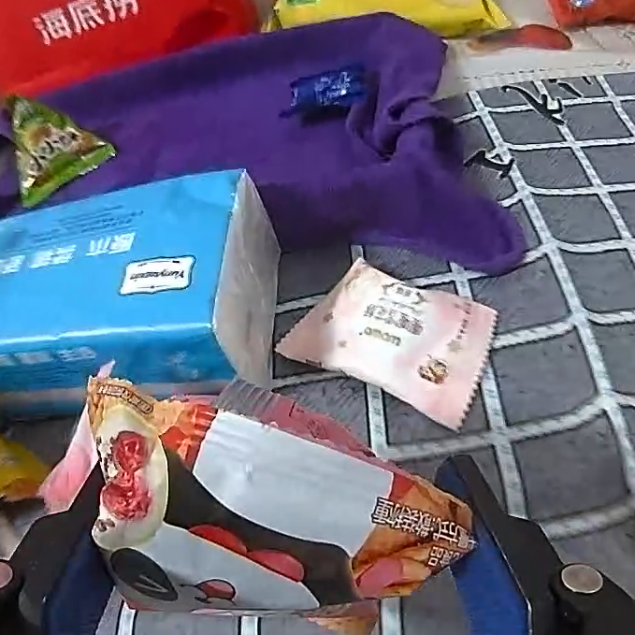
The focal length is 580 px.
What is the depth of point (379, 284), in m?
0.220
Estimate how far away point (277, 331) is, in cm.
24.5
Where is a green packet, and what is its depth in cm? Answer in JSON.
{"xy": [52, 148], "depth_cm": 36.9}
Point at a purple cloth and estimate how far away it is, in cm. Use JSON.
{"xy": [277, 120], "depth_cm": 35.6}
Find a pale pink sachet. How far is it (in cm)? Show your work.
Position in the image: (389, 335)
Edge pixels: (370, 384), (414, 286)
Size in the image = sqrt((414 - 370)^2 + (384 - 286)^2) = 107 px
Physical size ≈ 4.0 cm
Distance = focal length * physical size / size in the image = 580 * 4.0 / 107 = 21.7 cm
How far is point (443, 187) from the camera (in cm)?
23.4
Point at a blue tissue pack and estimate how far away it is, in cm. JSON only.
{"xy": [99, 288], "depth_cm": 20.3}
